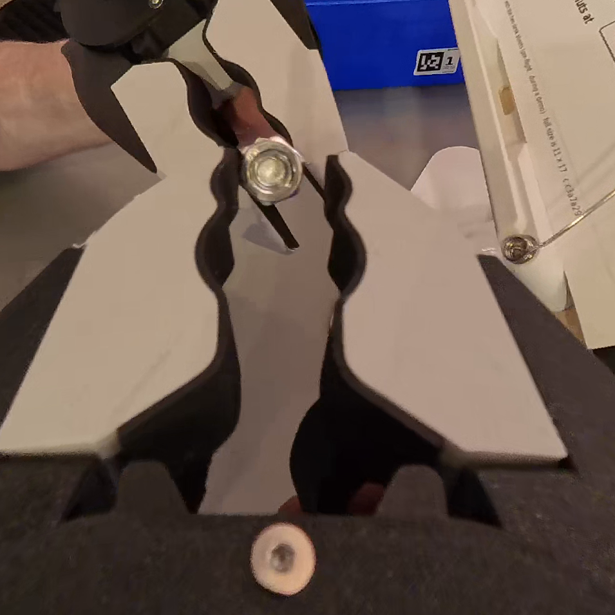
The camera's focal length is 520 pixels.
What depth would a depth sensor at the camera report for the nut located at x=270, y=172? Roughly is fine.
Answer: 13 centimetres.
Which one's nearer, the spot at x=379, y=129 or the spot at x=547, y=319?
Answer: The spot at x=547, y=319.
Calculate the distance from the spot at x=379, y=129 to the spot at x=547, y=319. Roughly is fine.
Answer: 41 centimetres.
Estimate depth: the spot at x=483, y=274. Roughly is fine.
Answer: 9 centimetres.
